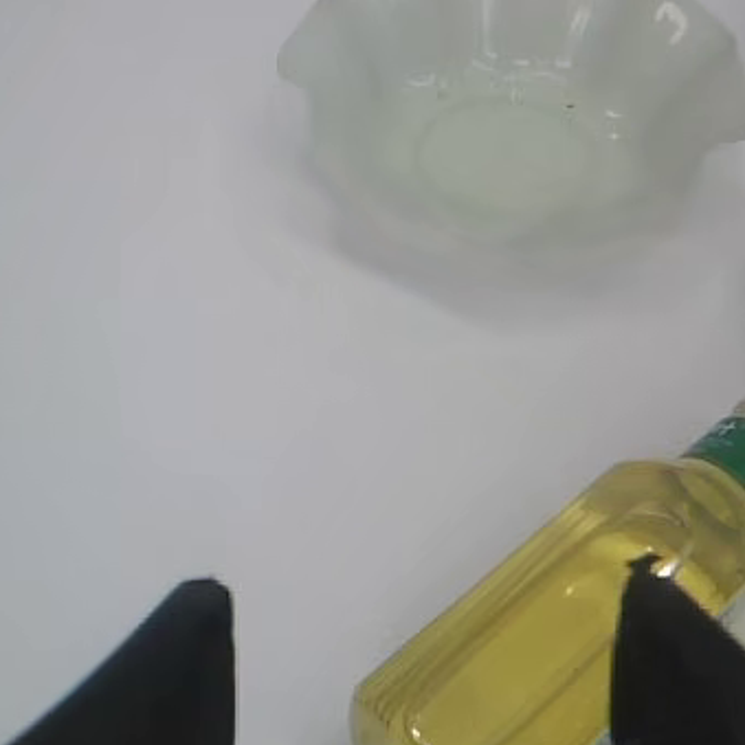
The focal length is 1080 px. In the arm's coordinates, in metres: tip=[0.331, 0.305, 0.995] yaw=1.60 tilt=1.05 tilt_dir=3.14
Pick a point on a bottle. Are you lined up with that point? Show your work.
Bottle: at (579, 647)
Spot straight below the gripper: below the image
Gap right in the image ≈ 0.061 m
Gap up in the image ≈ 0.090 m
Image right, in the arm's axes = (cos(yaw), sin(yaw)) = (cos(1.60), sin(1.60)) = (-0.029, 1.000)
Image up, in the arm's axes = (-sin(yaw), cos(yaw)) = (-1.000, -0.029)
Move = gap right × image right + gap up × image up = 0.061 × (-0.029, 1.000) + 0.090 × (-1.000, -0.029) = (-0.092, 0.058) m
Goal = tip + move = (0.331, 0.305) + (-0.092, 0.058) = (0.239, 0.363) m
Length of the move = √((-0.092)² + 0.058²) = 0.109 m
Lined up (within 0.02 m)? 0.109 ≥ 0.02, so no
